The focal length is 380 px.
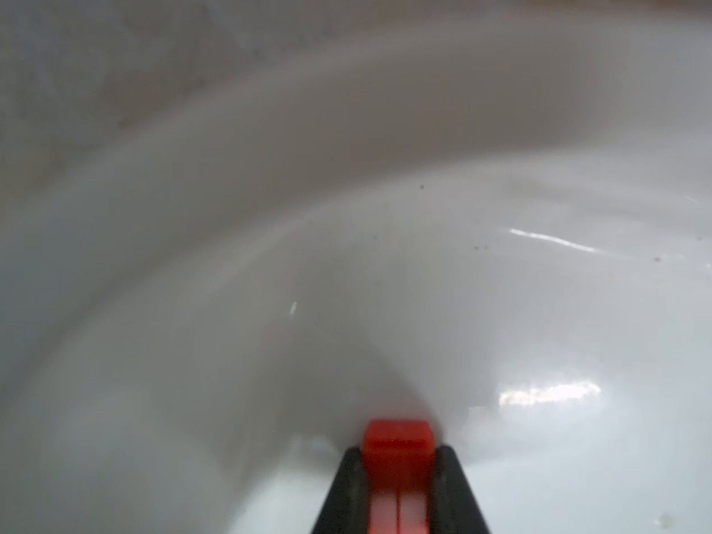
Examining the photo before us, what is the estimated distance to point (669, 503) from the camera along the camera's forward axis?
0.09 m

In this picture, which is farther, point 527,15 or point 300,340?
point 300,340

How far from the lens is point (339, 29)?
0.248ft

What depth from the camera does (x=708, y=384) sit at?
7.6cm

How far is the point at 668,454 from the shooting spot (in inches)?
3.27

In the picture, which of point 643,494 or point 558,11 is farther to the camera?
point 643,494

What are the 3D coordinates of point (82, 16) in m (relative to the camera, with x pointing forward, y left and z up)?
(0.083, 0.053, 0.047)

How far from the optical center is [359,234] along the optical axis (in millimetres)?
84

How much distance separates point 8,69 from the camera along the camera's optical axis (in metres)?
0.09

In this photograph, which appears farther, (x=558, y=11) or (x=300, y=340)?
(x=300, y=340)

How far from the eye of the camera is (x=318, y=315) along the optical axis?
8.9 centimetres

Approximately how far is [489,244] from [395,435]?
1.75 inches

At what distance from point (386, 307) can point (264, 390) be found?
3.5 cm

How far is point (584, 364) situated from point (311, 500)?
2.87 inches

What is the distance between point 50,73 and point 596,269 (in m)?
0.12

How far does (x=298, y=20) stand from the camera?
0.08m

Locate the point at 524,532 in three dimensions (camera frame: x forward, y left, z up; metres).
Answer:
(0.097, -0.044, -0.065)
